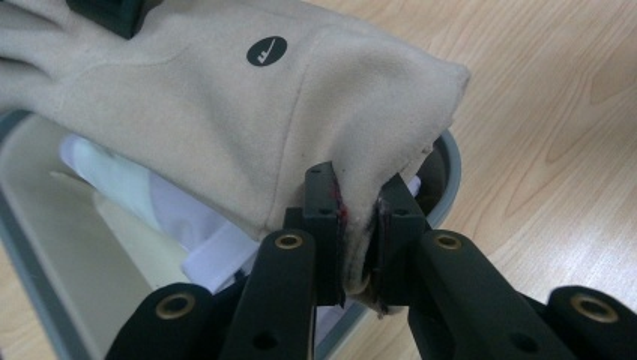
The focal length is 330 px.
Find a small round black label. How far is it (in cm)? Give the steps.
Location: (266, 51)
Edge pixels: (248, 60), (284, 42)
Size in the image = √((284 - 248)² + (60 - 42)²) = 40 px
Real size ≈ 1.7 cm
Depth = focal length × real size / size in the image = 330 × 1.7 / 40 = 14.0 cm
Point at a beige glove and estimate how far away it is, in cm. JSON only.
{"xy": [256, 89], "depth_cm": 12.4}
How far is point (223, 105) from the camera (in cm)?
12.8
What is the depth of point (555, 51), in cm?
25.5
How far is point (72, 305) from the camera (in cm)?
17.0
